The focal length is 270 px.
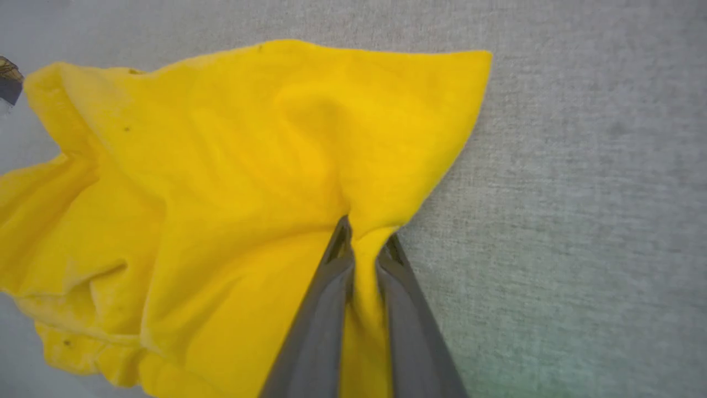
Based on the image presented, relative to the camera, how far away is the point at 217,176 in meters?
0.110

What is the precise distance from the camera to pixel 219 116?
114mm

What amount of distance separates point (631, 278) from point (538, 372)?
38 mm

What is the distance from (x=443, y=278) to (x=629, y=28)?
10.5cm

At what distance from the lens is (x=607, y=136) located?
0.269 feet

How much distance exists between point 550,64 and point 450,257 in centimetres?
7.5

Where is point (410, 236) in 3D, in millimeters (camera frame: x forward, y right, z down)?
(99, 20, 13)

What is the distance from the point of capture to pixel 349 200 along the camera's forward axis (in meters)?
0.097

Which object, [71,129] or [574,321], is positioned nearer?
[574,321]

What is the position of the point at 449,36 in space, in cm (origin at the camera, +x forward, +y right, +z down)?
(10.9, 3.8, -6.5)

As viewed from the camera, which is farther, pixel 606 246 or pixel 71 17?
pixel 71 17

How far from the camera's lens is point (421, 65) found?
0.097m

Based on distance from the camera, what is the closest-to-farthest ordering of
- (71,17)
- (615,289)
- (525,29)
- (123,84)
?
(615,289)
(525,29)
(123,84)
(71,17)

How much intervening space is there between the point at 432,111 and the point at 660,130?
0.219 ft

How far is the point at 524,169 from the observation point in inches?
3.49

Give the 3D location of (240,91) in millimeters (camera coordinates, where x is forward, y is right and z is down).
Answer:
(113, -47, -45)

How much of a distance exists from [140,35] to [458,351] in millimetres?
293

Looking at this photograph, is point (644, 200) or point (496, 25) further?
point (496, 25)

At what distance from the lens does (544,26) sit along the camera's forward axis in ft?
0.316

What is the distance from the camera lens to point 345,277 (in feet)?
0.249

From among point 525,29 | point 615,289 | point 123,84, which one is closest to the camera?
point 615,289

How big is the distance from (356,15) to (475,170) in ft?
0.308

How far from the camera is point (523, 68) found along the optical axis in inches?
3.75
